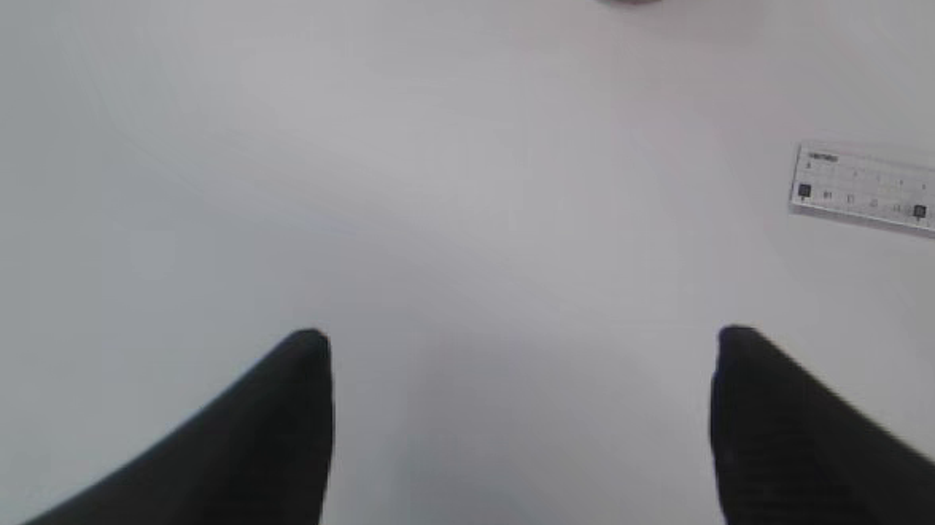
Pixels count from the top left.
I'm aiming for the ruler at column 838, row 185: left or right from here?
Confirmed: right.
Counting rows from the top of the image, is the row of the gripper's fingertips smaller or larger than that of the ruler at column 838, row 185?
The row number is larger for the gripper's fingertips.
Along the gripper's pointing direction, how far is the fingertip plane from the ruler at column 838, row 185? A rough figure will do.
Looks like 21 centimetres.
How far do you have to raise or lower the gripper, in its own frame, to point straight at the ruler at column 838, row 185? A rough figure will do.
It's 5 centimetres down in the gripper's frame.
